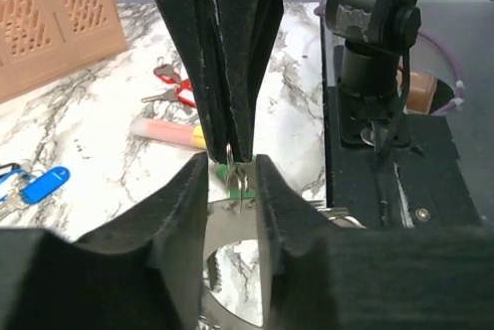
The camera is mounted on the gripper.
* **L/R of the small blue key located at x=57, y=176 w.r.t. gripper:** Left
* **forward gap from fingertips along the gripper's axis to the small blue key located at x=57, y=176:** 12.1 centimetres
